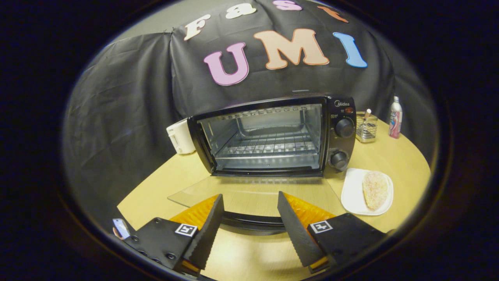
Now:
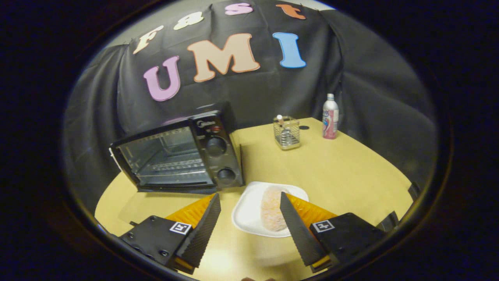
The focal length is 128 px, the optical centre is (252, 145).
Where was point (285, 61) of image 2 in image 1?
[350, 60]
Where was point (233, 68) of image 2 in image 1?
[304, 60]
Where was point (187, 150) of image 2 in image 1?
[271, 135]
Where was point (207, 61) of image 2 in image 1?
[278, 50]
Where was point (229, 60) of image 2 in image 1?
[299, 52]
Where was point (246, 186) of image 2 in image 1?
[345, 172]
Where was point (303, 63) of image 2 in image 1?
[365, 64]
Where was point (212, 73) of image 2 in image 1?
[284, 62]
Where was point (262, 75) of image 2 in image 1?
[330, 71]
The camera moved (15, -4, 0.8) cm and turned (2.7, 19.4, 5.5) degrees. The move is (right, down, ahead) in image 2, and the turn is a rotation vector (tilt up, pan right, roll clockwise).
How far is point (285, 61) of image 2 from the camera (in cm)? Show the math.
Match in image 1: (350, 60)
Lens distortion: too large to triangulate
Depth ≈ 52.9 cm
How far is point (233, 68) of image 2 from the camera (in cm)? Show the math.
Match in image 1: (304, 60)
Lens distortion: too large to triangulate
Depth ≈ 54.3 cm
